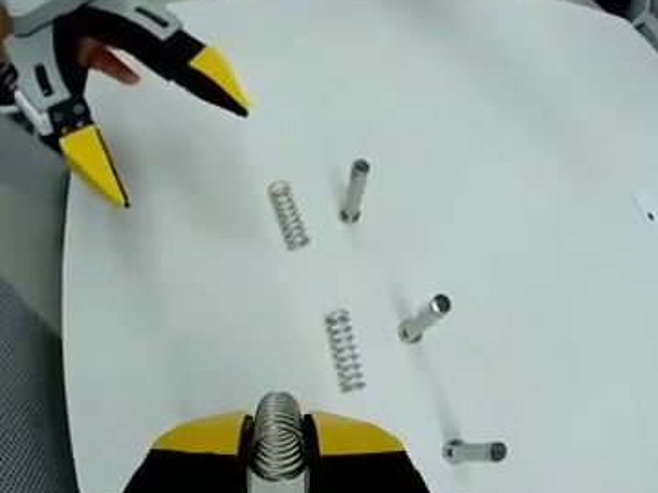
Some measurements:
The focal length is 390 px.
Q1. Is it more than 51 cm from the camera to the point at (361, 242)?
A1. no

Q2. Depth check: is the point at (272, 165) in front of the point at (184, 411) from the camera's point of view?
A2. no

Q3. Which has the larger distance to the camera, the point at (263, 39) or the point at (462, 371)? Use a full sentence.
A3. Measured from the camera, the farther of the point at (263, 39) and the point at (462, 371) is the point at (263, 39).

Q4. What distance is the point at (470, 305) from the camera at (centimetres)? Use a full sentence.
A4. From the viewpoint of this photo, the point at (470, 305) is 26.9 cm away.

Q5. Let me know whether the point at (526, 264) is farther from the camera than 40 cm.
A5. no

